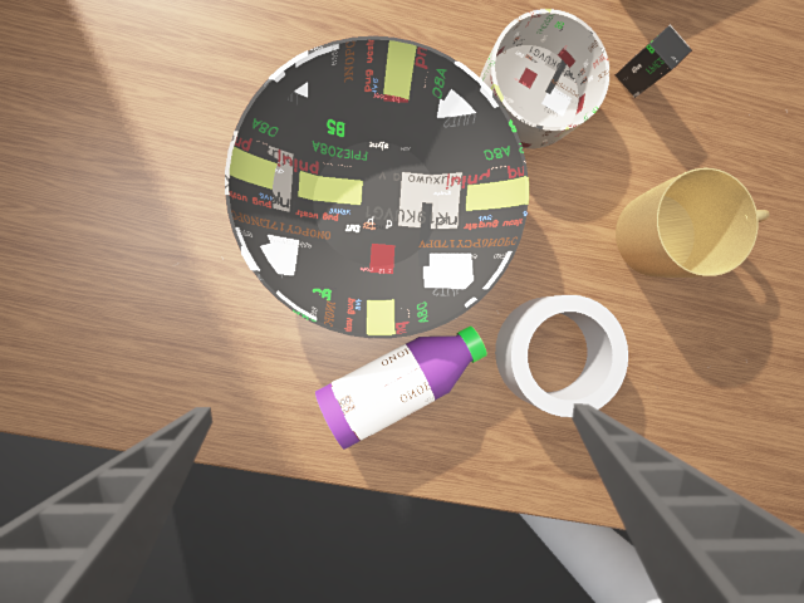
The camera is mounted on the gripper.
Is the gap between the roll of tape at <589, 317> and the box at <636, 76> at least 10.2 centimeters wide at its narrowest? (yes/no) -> yes
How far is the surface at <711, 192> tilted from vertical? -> approx. 3 degrees
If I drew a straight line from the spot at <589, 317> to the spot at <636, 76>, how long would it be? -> approx. 23.3 centimeters
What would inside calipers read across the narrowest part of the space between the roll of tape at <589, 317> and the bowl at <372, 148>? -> approx. 4.6 centimeters
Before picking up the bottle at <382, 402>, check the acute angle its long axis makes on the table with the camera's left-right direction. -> approx. 27 degrees
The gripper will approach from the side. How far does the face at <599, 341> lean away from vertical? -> approx. 0 degrees
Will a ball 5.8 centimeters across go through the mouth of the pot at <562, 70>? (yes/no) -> yes
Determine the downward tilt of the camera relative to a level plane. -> approx. 84 degrees
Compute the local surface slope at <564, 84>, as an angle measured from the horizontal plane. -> approx. 0 degrees
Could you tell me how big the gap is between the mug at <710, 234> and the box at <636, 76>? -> approx. 9.0 centimeters
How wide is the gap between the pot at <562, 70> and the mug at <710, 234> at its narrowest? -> approx. 8.5 centimeters
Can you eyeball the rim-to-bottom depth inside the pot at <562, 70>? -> approx. 5.2 centimeters
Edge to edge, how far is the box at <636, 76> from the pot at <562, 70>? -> approx. 3.7 centimeters
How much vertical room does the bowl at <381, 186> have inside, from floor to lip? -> approx. 6.5 centimeters
